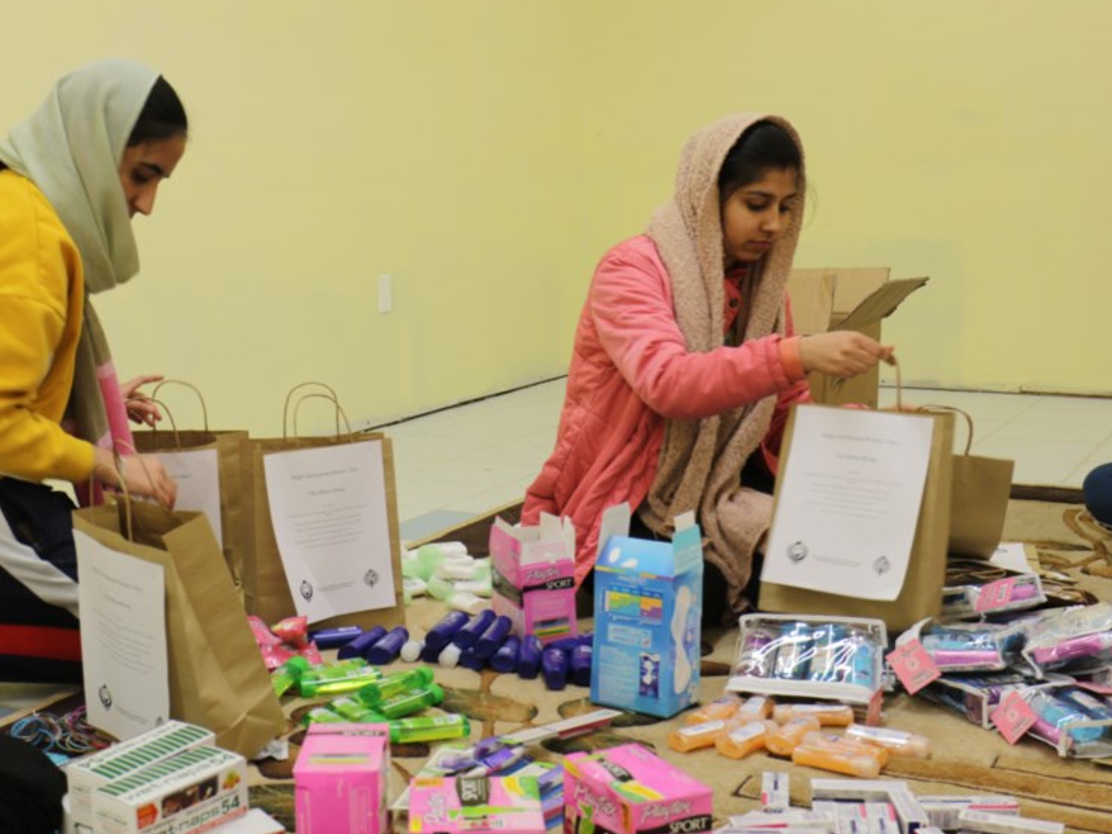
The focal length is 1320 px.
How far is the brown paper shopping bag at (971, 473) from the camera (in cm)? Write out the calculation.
Opposite edges: (960, 408), (983, 560)
Actual size ≈ 27.0 cm
Size in pixels = √((983 − 960)² + (560 − 408)²) = 154 px
Distance from the camera = focal length × actual size / size in pixels = 1320 × 27.0 / 154 = 231.4 cm
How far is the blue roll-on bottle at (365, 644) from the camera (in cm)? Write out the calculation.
Opposite edges: (338, 659), (384, 628)
Actual size ≈ 9.6 cm
Size in pixels = √((384 − 338)² + (659 − 628)²) = 55 px
Distance from the camera = focal length × actual size / size in pixels = 1320 × 9.6 / 55 = 230.4 cm
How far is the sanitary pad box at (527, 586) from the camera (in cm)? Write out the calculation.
Opposite edges: (543, 515), (543, 641)
Actual size ≈ 21.3 cm
Size in pixels = 641 − 515 = 126 px
Distance from the camera = focal length × actual size / size in pixels = 1320 × 21.3 / 126 = 223.1 cm
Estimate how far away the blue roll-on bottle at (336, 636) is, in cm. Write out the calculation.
Opposite edges: (309, 638), (364, 633)
Actual size ≈ 9.8 cm
Size in pixels = √((364 − 309)² + (638 − 633)²) = 55 px
Distance from the camera = focal length × actual size / size in pixels = 1320 × 9.8 / 55 = 235.2 cm
